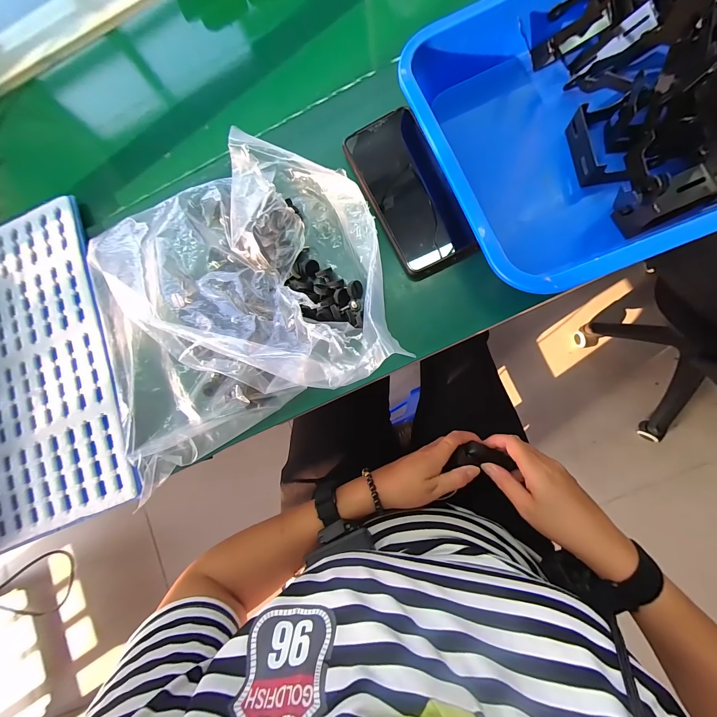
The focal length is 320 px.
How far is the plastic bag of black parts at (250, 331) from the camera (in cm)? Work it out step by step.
Opposite edges: (111, 358), (372, 215)
True size ≈ 26.0 cm
Size in the image = √((372 − 111)² + (358 − 215)²) = 298 px
Distance from the camera = focal length × true size ÷ size in the image = 320 × 26.0 ÷ 298 = 27.9 cm
